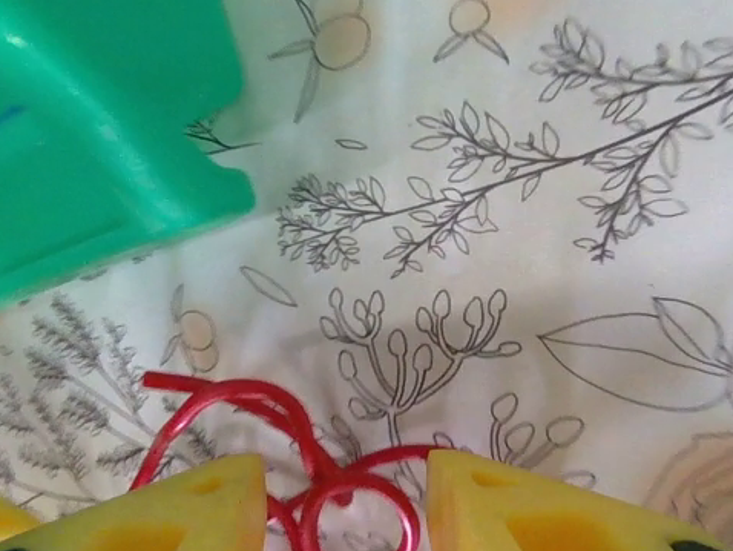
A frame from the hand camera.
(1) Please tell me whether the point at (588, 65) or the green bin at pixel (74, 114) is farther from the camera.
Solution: The point at (588, 65).
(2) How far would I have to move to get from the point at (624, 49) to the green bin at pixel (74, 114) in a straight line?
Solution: 7.4 cm.
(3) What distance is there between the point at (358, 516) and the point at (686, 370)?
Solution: 6.4 cm.
